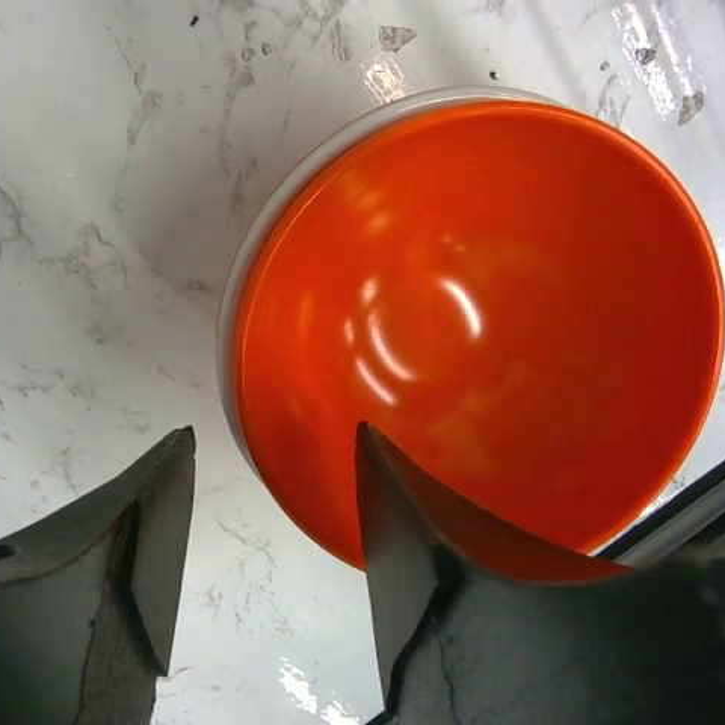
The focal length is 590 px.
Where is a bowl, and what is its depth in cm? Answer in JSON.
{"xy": [481, 278], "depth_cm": 16.3}
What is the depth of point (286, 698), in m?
0.250
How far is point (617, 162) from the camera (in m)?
0.130
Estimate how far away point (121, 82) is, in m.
0.163
